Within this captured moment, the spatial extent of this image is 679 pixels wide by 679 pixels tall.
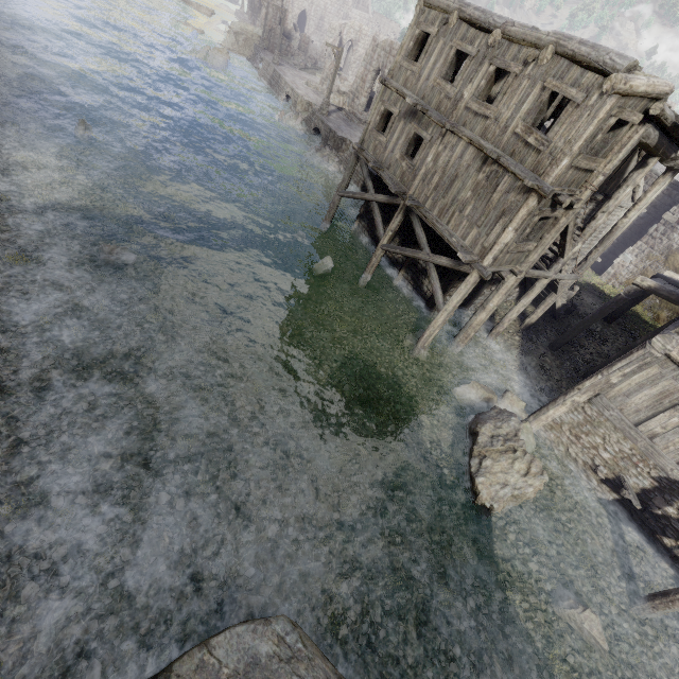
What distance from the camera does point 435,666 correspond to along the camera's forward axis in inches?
282

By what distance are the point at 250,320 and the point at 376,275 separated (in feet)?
26.0

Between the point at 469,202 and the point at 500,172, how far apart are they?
1.27 m

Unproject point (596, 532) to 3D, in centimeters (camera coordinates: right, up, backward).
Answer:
(816, -611, -1077)

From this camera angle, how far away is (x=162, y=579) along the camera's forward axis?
6.57 meters

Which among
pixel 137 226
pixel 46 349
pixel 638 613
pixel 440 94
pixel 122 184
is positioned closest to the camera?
pixel 46 349

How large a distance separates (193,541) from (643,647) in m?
11.7

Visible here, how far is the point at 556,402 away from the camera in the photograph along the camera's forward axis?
39.6 feet

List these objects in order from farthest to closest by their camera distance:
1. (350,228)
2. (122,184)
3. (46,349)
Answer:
(350,228) → (122,184) → (46,349)

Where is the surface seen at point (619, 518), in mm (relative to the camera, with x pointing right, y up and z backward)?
(9283, -5936, -11273)

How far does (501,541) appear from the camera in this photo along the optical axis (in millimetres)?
9672

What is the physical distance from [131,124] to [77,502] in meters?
22.2

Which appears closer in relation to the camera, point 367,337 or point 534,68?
point 534,68

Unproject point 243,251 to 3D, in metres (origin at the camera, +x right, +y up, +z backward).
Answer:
(-4.35, 3.97, -15.38)

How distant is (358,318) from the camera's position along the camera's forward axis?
1477cm

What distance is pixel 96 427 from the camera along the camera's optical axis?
26.1 ft

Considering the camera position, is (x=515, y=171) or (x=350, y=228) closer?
(x=515, y=171)

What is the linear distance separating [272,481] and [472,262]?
932 cm

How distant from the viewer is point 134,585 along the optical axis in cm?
636

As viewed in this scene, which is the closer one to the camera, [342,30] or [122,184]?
[122,184]

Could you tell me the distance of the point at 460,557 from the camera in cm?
900

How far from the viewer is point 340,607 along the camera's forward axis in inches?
287

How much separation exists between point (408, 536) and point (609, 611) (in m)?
5.90
